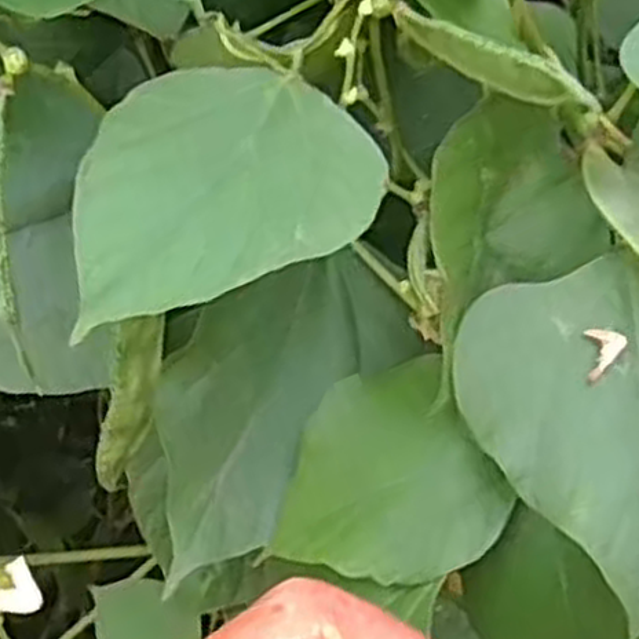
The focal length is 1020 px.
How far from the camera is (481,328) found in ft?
0.81

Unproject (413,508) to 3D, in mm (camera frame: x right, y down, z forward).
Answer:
(23, 46, 247)

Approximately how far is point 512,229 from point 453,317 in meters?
0.04

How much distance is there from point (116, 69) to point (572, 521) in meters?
0.18

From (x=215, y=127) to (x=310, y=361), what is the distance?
0.290 ft

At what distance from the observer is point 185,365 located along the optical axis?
265mm

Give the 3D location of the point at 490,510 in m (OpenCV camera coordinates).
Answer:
(0.040, 0.045, 0.243)

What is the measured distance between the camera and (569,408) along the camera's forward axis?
237 mm

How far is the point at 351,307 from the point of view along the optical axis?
0.28 metres

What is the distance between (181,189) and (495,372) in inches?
3.49

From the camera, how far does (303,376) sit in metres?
0.28

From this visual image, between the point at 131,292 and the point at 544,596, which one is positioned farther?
the point at 544,596

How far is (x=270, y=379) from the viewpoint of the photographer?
0.918ft

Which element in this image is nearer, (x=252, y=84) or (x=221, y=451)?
(x=252, y=84)

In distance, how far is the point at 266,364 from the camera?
0.28 m

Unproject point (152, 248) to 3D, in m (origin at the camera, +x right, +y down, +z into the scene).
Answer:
(-0.032, -0.014, 0.195)

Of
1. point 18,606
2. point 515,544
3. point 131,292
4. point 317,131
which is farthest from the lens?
point 18,606

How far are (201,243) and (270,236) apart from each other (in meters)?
0.01

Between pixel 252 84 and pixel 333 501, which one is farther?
pixel 333 501

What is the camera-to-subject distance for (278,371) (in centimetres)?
28.1

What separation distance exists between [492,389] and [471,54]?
0.08 meters

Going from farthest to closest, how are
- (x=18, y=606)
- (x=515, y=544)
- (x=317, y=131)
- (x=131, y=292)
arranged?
(x=18, y=606) → (x=515, y=544) → (x=317, y=131) → (x=131, y=292)

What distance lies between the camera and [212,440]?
0.27 meters
